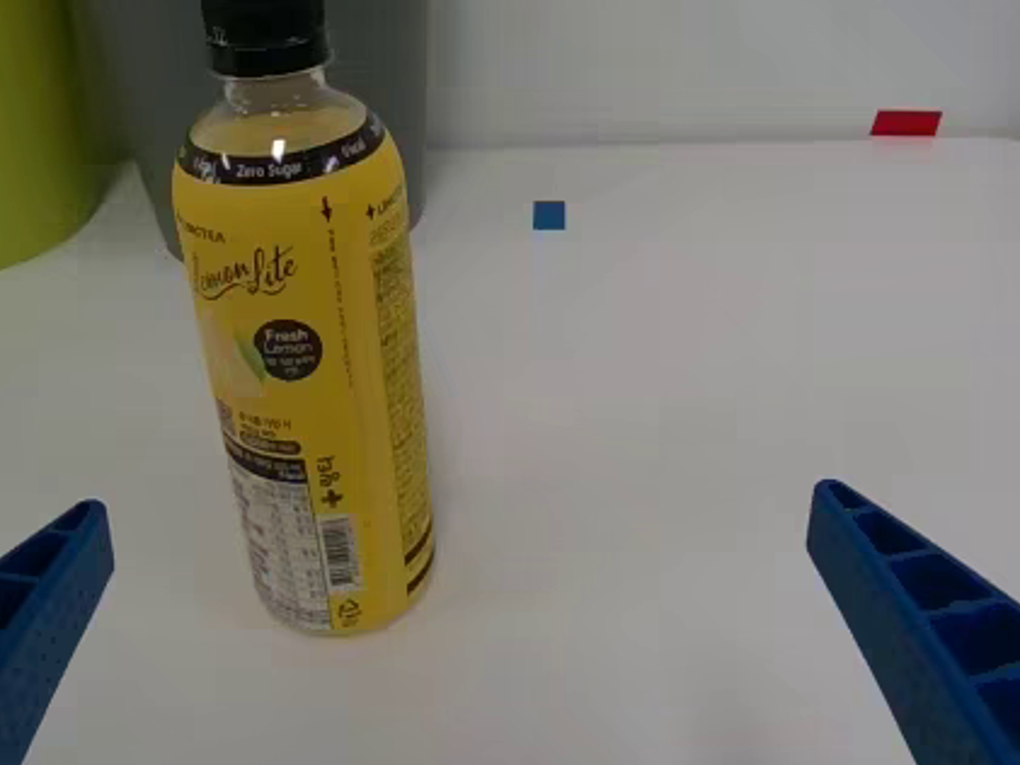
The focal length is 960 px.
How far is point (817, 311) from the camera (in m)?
0.465
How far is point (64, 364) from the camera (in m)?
0.452
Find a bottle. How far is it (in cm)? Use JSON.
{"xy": [294, 223], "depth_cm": 23.3}
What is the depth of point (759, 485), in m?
0.359
